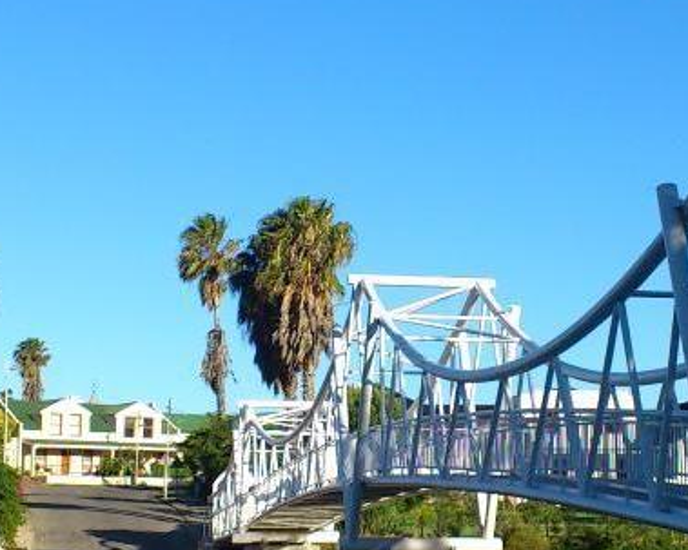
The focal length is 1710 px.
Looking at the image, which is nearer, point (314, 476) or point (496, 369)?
point (496, 369)

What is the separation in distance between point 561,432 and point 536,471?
2.08ft

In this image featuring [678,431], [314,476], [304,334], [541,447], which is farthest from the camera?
[304,334]

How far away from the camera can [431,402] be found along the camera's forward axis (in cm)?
3163

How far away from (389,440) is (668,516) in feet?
52.7

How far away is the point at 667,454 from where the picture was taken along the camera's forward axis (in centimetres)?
1742

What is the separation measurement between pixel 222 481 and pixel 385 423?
26004 millimetres

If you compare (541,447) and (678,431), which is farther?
(541,447)

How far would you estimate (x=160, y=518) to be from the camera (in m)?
69.0

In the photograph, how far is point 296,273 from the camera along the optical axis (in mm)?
62415

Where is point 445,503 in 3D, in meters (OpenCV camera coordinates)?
(3.27, 7.38, 54.75)

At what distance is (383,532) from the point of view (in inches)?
2053

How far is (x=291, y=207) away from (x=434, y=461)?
36.5 metres

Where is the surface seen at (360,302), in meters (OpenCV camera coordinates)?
(0.42, 0.69, 43.28)

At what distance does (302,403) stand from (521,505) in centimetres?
881

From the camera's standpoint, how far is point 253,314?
64515 millimetres

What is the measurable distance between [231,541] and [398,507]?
6.14 meters

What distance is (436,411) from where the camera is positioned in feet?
99.8

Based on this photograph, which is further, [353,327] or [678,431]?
[353,327]

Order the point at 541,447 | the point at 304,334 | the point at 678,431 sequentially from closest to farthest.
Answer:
the point at 678,431 < the point at 541,447 < the point at 304,334

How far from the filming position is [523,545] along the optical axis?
4758cm

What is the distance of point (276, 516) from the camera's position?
4526 cm

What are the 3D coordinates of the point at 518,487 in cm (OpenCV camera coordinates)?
(236, 288, 2300)
